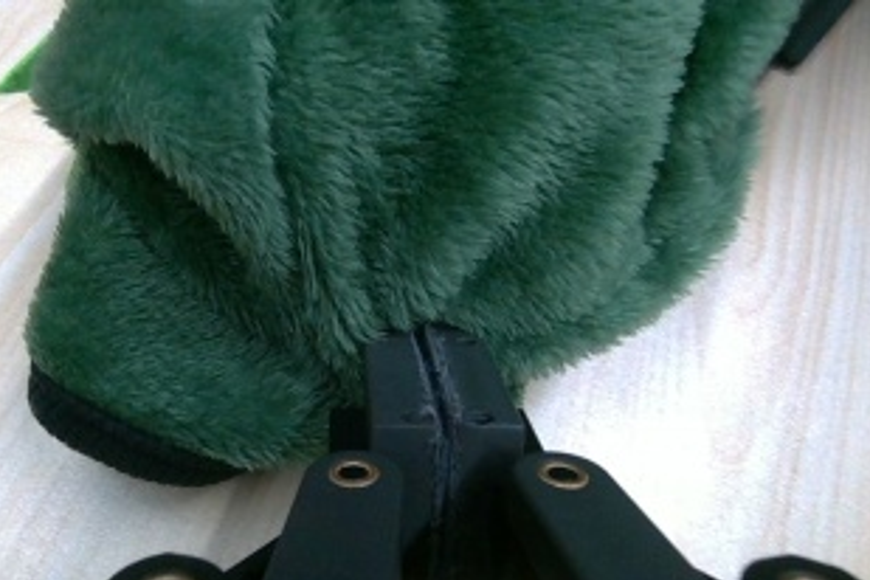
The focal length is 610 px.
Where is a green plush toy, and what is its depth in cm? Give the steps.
Position in the image: (367, 170)
Edge pixels: (57, 242), (722, 242)
Size in the image = 722 − 57 = 665 px
Actual size ≈ 9.8 cm
Depth = focal length × actual size / size in the image = 610 × 9.8 / 665 = 9.0 cm
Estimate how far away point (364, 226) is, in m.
0.10
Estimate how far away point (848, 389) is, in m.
0.14
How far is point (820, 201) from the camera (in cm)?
15.9
